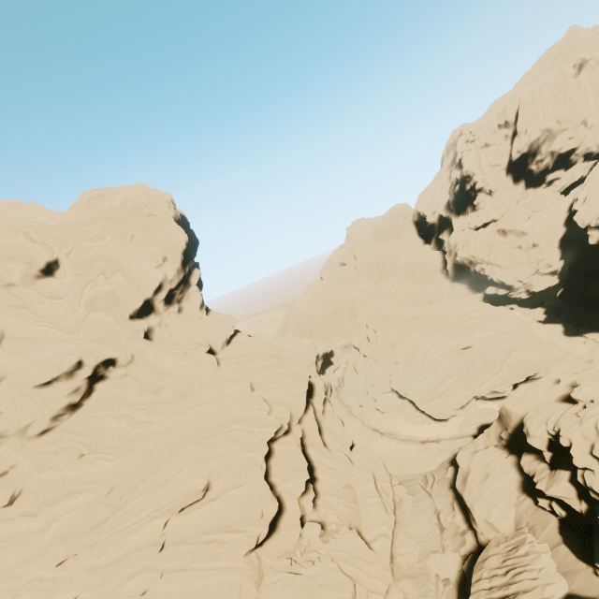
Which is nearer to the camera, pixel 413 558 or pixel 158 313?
pixel 413 558

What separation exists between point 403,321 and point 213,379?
34684mm

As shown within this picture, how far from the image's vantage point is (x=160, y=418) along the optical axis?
25766mm

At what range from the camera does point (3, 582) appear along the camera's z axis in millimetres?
17781

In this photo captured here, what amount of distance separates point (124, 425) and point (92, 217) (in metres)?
21.9

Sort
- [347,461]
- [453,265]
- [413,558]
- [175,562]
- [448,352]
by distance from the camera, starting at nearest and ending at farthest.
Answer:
[175,562] < [413,558] < [347,461] < [448,352] < [453,265]

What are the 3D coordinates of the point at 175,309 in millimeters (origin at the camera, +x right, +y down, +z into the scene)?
(-13354, 1058, 32250)

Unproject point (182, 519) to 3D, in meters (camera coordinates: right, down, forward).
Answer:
(-7.71, 14.59, 19.83)

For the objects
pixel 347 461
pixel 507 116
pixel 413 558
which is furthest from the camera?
pixel 507 116

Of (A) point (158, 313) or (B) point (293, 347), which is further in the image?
(B) point (293, 347)

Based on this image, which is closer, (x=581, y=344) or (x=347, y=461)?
(x=347, y=461)

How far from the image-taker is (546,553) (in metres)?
17.0

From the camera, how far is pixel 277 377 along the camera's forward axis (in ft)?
98.9

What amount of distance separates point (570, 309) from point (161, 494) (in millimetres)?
69572

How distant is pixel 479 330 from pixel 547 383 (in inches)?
870

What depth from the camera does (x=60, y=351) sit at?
2450cm

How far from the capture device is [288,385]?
1163 inches

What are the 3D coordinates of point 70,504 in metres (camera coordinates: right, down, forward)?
(-15.41, 13.84, 20.17)

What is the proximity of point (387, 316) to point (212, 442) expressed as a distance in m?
38.1

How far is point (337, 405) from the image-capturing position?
175 feet

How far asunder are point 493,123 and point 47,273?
7332 cm

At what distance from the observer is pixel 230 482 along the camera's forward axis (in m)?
21.5

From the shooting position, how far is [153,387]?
2752 cm
